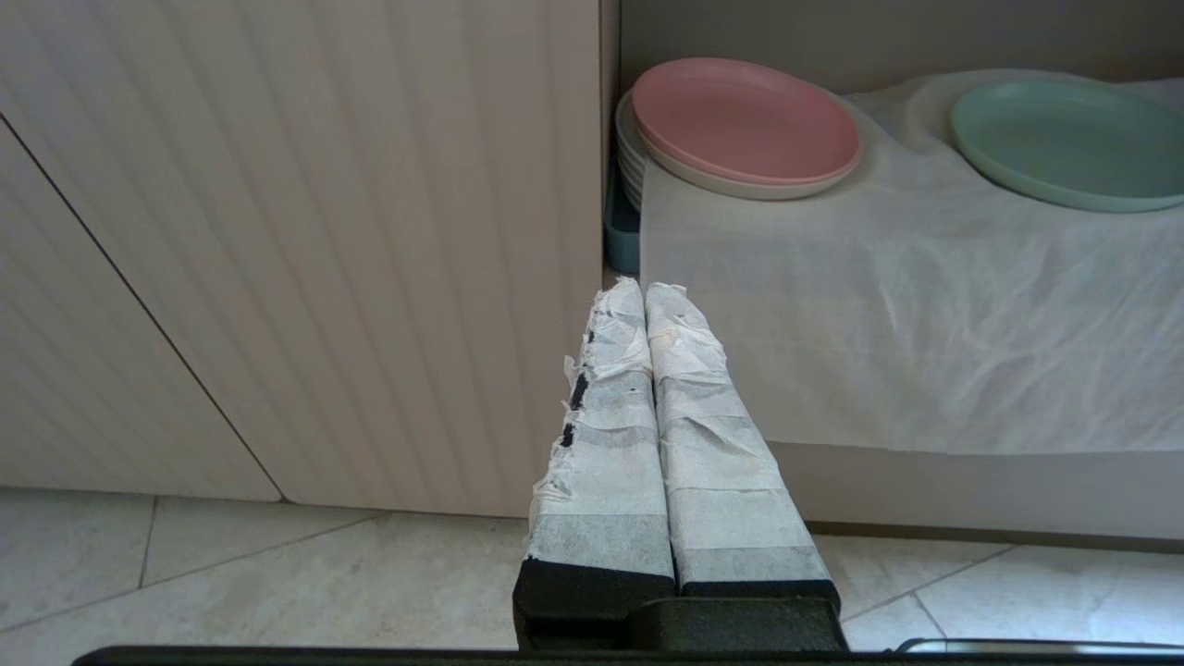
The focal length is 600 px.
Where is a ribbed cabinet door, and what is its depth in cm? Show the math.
Pixel: (306, 240)
Opposite edges: (112, 258), (599, 258)
Span in pixels = 599 − 112 = 487 px
Actual span ≈ 39.0 cm
Distance from the camera = focal length × actual span / span in pixels = 600 × 39.0 / 487 = 48.0 cm
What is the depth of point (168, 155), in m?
0.406
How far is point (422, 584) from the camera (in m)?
0.755
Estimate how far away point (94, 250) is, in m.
0.474
